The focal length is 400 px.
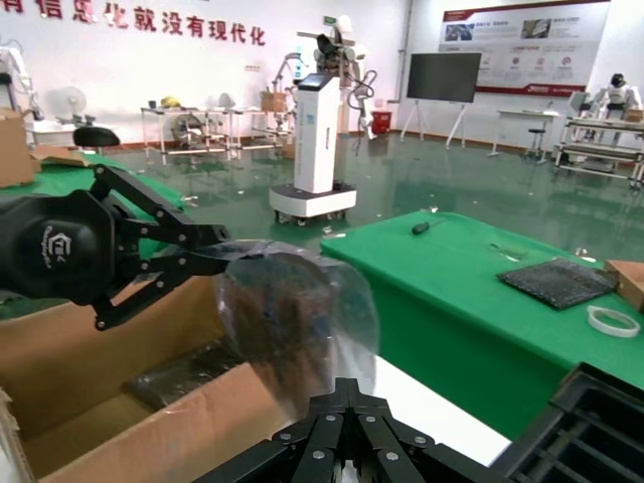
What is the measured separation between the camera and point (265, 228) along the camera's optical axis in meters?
3.24

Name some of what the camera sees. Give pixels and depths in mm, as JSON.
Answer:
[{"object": "glossy green floor", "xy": [473, 192], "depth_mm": 4607}, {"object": "stand", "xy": [462, 113], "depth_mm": 6821}]

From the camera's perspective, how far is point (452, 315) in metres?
0.86

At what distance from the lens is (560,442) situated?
358 mm

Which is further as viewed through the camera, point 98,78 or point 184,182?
point 98,78

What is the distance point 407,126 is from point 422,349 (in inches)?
276.05

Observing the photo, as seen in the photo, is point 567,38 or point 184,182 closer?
point 184,182

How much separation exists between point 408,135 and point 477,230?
6.80 m

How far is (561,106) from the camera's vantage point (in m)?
6.05

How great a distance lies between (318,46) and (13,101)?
3563 mm

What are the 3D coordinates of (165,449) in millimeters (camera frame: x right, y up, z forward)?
(-136, -177, 336)

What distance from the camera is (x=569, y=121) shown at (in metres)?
5.73

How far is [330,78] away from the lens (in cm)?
299.9

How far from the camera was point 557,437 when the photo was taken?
36.2 centimetres

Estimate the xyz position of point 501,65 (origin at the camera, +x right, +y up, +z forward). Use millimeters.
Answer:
(2905, 2919, 6400)

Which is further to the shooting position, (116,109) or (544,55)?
(544,55)

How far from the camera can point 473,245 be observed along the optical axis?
1.20 m

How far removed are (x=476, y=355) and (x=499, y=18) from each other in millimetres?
7113
